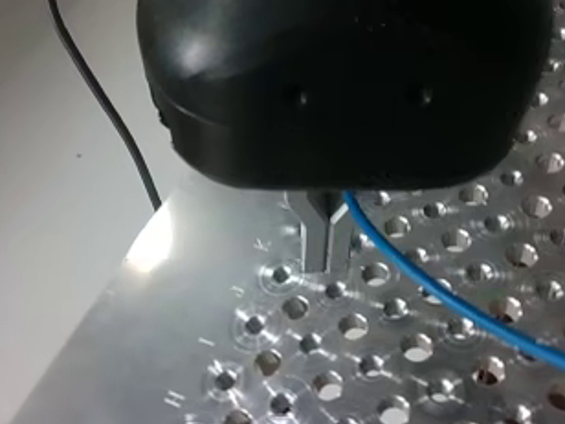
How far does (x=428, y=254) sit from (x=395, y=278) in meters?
0.014

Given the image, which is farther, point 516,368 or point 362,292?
point 362,292

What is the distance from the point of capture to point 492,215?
0.186m

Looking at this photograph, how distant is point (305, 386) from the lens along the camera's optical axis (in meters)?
0.165

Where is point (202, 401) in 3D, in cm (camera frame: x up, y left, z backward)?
(-5.8, 2.4, -16.9)

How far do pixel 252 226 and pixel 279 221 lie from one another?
0.011m

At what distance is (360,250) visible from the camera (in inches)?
7.46

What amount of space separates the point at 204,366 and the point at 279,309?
0.099ft

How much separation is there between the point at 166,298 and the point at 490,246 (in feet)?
0.365

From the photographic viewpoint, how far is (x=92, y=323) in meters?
0.196

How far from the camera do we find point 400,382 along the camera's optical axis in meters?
0.160

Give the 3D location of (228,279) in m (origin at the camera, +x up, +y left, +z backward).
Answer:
(-0.024, 0.019, -0.195)

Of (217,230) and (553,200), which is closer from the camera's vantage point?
(553,200)

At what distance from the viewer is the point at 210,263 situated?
0.201 metres

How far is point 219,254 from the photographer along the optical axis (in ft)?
0.667

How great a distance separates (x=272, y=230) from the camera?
0.204 metres

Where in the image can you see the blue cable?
(476, 316)

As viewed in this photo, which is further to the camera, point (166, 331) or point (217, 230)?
point (217, 230)
